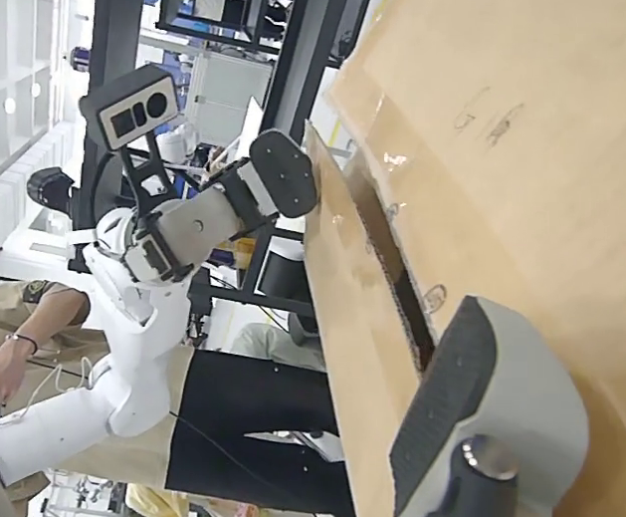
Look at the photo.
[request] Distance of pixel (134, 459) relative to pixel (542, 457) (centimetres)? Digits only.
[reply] 99.5
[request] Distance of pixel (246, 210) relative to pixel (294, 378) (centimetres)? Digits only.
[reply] 77.0
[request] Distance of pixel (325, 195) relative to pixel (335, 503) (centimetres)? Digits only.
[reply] 93.1
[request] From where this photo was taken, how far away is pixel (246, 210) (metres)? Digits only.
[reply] 0.336
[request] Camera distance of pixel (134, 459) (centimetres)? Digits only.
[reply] 91.6
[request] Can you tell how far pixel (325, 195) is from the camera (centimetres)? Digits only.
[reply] 31.8
